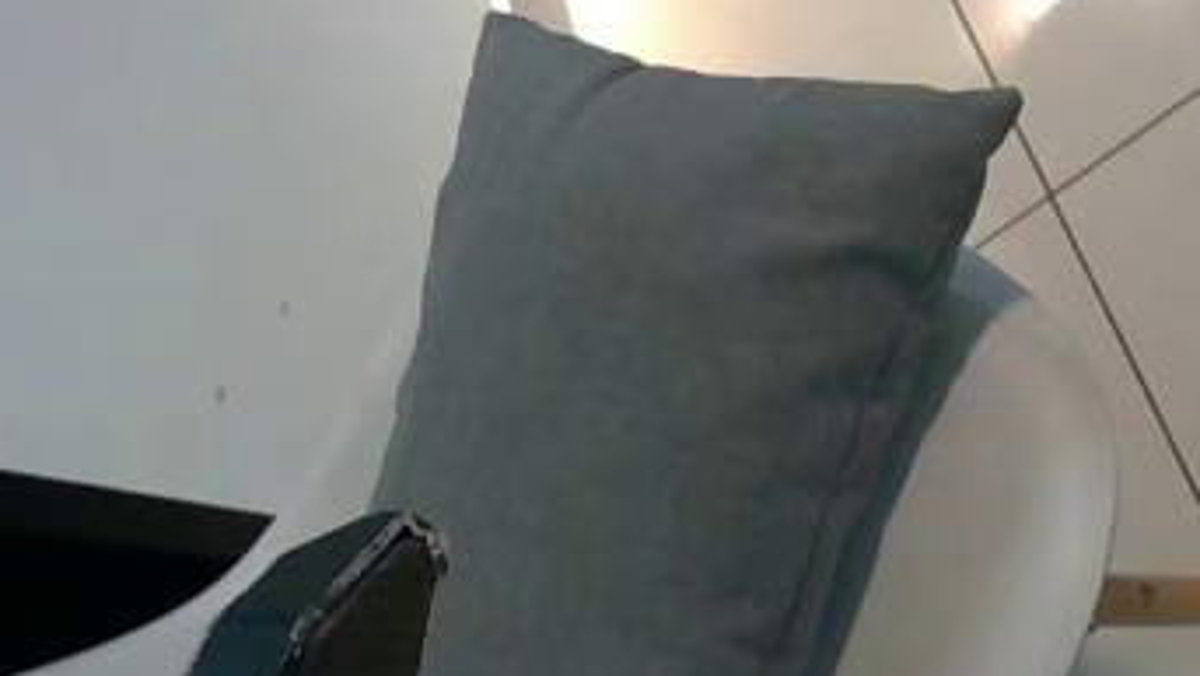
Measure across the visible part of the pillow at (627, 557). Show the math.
True span ≈ 20.4 cm
Endpoints: (382, 477), (837, 627)
Span in the image = sqrt((837 - 382)^2 + (627 - 477)^2) = 479 px
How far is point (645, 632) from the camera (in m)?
0.527
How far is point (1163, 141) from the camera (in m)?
0.972
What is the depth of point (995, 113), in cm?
51.6
